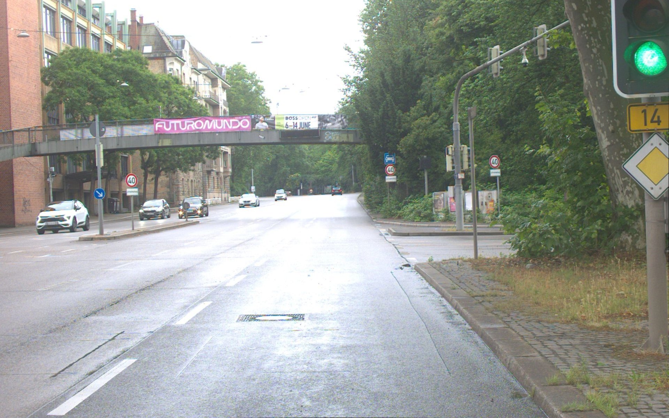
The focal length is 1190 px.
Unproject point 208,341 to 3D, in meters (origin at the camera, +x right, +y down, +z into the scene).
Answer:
(-1.29, 1.41, 12.40)

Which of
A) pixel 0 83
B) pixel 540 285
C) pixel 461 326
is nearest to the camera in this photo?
pixel 461 326

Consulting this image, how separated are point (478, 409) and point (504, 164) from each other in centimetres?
4562

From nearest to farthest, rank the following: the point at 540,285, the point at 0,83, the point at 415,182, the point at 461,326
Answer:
the point at 461,326, the point at 540,285, the point at 415,182, the point at 0,83

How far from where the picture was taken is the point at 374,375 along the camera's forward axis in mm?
9962

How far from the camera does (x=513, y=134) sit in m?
63.6

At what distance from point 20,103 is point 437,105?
29864mm

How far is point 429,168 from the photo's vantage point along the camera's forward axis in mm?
62383

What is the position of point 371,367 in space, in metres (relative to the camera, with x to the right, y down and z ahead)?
(0.35, 1.44, 10.60)

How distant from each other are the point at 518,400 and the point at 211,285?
11992mm

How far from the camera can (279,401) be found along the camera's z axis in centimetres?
877

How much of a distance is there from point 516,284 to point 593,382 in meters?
8.76

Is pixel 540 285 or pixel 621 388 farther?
pixel 540 285

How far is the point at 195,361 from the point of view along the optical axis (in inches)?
430

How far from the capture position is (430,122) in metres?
60.5

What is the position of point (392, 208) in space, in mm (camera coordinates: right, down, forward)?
(3527, 239, 69425)

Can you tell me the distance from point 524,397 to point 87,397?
3.29 metres

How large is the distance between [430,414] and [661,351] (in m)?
2.83

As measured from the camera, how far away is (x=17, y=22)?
77.9 m

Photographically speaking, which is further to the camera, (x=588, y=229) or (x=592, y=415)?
(x=588, y=229)

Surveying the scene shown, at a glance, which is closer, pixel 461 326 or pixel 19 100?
pixel 461 326

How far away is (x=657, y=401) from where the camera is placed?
8.06 m

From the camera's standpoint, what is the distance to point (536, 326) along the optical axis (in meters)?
12.3
